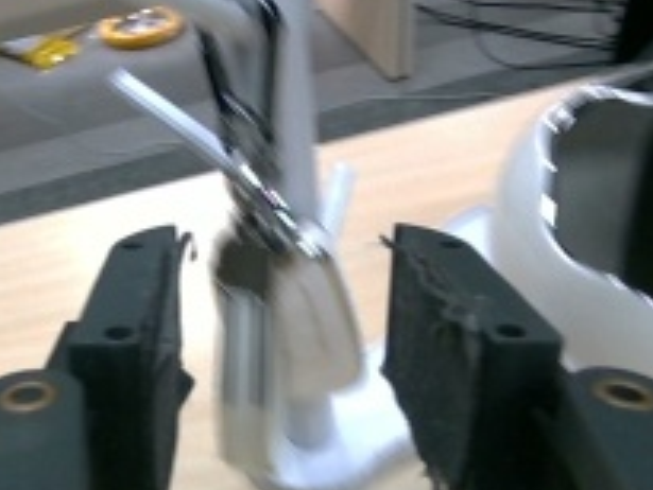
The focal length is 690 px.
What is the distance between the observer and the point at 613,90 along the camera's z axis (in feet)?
0.867

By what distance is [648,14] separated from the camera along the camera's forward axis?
1.621m

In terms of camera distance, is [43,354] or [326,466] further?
[43,354]

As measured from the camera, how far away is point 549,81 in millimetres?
1884

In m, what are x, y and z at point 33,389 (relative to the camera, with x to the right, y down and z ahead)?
(-0.029, 0.015, 0.066)

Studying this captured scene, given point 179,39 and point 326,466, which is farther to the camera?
point 179,39

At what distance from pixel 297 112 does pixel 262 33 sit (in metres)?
0.028

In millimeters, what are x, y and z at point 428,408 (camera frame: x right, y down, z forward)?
(12, 21, 90)

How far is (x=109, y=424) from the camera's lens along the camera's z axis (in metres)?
0.072

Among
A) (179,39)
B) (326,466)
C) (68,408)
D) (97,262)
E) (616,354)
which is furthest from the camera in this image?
(179,39)

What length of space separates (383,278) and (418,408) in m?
0.274

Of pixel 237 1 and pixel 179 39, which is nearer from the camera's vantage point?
pixel 237 1

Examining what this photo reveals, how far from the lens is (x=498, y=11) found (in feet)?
7.231

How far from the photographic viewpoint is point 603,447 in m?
0.065

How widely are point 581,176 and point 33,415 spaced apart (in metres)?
0.268

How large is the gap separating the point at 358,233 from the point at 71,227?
173 millimetres

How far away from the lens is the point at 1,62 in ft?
7.243

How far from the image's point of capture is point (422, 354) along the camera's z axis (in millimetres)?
93

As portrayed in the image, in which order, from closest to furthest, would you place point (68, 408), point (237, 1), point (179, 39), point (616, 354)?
point (68, 408) < point (237, 1) < point (616, 354) < point (179, 39)

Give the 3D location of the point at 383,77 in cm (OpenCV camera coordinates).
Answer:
(15.1, -46.4, 194.5)

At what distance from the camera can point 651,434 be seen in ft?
0.218

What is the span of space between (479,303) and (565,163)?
0.211 metres
